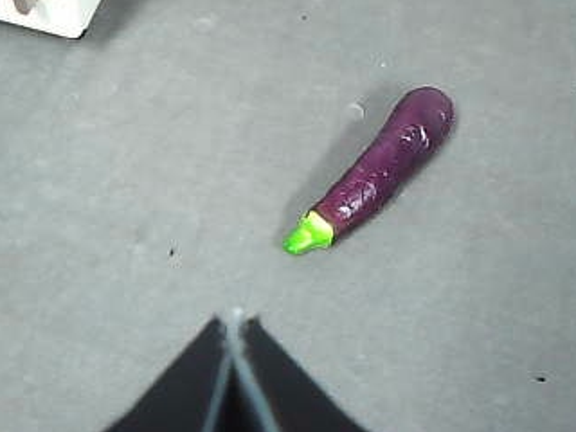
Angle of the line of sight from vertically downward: 30°
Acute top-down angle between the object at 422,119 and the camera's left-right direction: 53°
